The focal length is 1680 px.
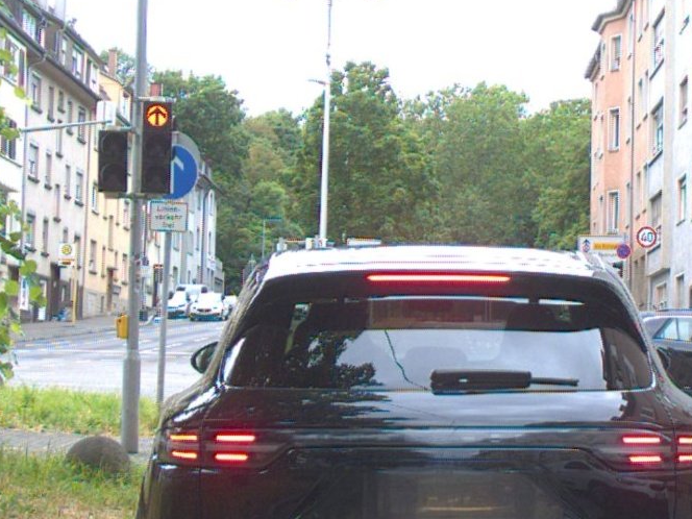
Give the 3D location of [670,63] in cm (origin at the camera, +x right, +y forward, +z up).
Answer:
(977, 5021, 563)

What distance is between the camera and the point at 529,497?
483cm

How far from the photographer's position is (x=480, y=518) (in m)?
4.81

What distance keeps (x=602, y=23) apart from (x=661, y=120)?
1271 cm

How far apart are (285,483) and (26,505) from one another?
221 inches

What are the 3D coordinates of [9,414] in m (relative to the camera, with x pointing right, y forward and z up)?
(-3.59, 18.31, -1.58)

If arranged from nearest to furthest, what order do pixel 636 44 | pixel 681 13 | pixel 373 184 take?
pixel 681 13 → pixel 636 44 → pixel 373 184

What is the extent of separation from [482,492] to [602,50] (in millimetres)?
63441

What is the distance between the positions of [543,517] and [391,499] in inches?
17.5

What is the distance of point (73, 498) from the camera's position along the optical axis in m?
10.9

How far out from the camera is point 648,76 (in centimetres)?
5736

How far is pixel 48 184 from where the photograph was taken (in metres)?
78.1

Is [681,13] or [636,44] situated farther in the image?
[636,44]

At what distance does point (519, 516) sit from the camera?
487 cm

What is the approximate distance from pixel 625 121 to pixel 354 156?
418 inches

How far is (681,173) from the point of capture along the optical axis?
48.3 meters

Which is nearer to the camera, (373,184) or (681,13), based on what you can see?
(681,13)

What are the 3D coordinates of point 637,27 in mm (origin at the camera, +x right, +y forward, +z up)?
(10495, 60227, 7983)

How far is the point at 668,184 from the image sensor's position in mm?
49901

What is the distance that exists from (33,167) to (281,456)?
237ft

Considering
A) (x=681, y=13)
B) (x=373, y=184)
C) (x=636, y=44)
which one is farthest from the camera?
(x=373, y=184)

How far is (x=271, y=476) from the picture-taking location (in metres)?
4.94
